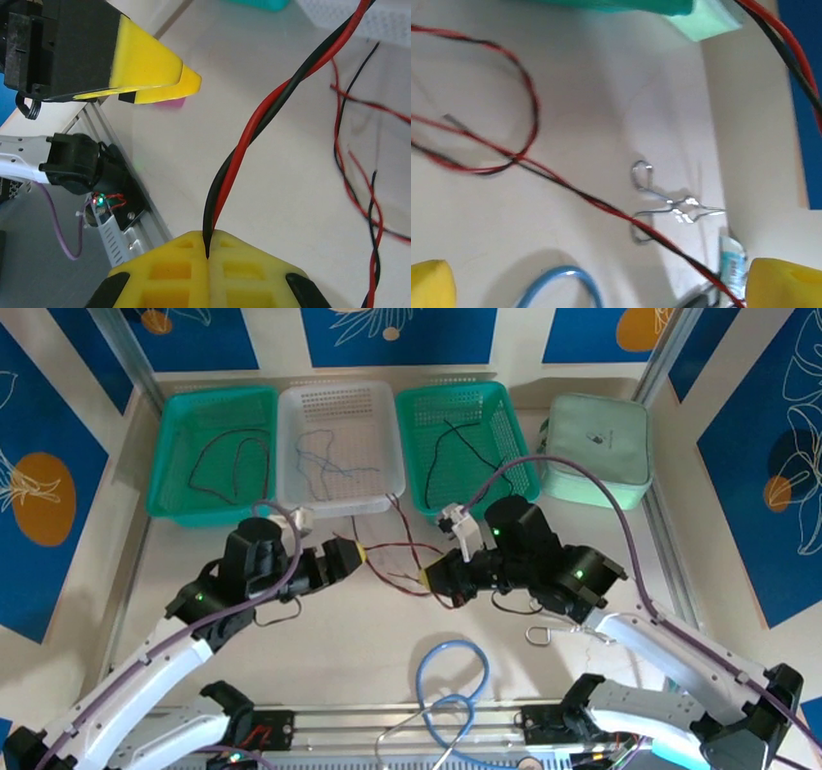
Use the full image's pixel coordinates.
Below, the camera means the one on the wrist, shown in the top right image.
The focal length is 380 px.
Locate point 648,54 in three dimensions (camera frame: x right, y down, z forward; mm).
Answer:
(48, -148, 565)

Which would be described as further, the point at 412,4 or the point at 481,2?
the point at 481,2

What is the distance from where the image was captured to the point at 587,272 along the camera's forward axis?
0.407m

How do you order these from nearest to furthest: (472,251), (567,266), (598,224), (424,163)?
(424,163) < (472,251) < (567,266) < (598,224)

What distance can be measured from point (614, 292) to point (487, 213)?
0.639 feet

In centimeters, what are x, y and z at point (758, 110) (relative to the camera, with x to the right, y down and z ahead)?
(27.6, -8.5, 75.5)

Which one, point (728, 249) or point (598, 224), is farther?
point (728, 249)

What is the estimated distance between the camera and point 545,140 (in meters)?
0.377

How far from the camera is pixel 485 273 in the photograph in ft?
1.014

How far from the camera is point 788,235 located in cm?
73.9

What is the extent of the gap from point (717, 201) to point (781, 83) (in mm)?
255

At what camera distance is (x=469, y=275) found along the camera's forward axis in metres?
0.297

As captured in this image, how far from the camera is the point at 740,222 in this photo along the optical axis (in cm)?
79.0

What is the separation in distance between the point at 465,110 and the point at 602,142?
0.180 meters

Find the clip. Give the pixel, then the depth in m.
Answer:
[671, 201], 0.563 m

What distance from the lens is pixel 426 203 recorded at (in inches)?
10.83

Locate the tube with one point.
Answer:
[565, 270]

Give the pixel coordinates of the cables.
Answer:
(786,61)

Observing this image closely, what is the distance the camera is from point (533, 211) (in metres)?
0.356

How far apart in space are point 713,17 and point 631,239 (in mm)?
373
